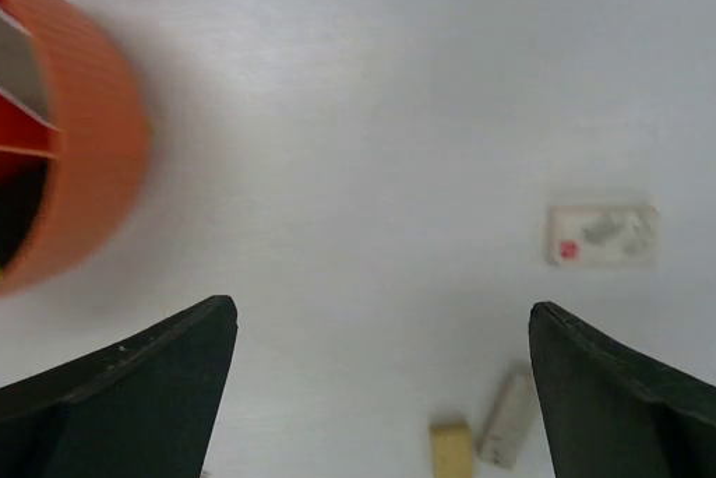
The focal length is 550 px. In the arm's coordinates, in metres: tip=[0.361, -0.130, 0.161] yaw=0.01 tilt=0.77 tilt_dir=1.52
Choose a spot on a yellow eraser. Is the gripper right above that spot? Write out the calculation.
Yellow eraser: at (452, 440)
Spot straight below the gripper: (374, 248)
Gap right in the image: about 0.042 m
Gap up in the image: about -0.105 m
Image right, in the arm's axes = (cos(yaw), sin(yaw)) = (cos(0.01), sin(0.01)) = (1.000, 0.010)
Image up, in the arm's axes = (-sin(yaw), cos(yaw)) = (-0.010, 1.000)
Move = gap right * image right + gap up * image up = 0.042 * (1.000, 0.010) + (-0.105) * (-0.010, 1.000) = (0.043, -0.105) m
Goal = tip + move = (0.361, -0.130) + (0.043, -0.105) = (0.404, -0.235) m
Length of the move = sqrt(0.043^2 + (-0.105)^2) = 0.113 m
Lined up (within 0.02 m)? 0.113 >= 0.02, so no
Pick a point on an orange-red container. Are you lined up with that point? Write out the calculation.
Orange-red container: at (95, 144)
Spot straight below the gripper: (374, 248)
Gap right in the image: about -0.116 m
Gap up in the image: about 0.050 m
Image right, in the arm's axes = (cos(yaw), sin(yaw)) = (cos(0.01), sin(0.01)) = (1.000, 0.010)
Image up, in the arm's axes = (-sin(yaw), cos(yaw)) = (-0.010, 1.000)
Move = gap right * image right + gap up * image up = -0.116 * (1.000, 0.010) + 0.050 * (-0.010, 1.000) = (-0.117, 0.049) m
Goal = tip + move = (0.361, -0.130) + (-0.117, 0.049) = (0.244, -0.081) m
Length of the move = sqrt((-0.117)^2 + 0.049^2) = 0.127 m
Lined up (within 0.02 m)? 0.127 >= 0.02, so no
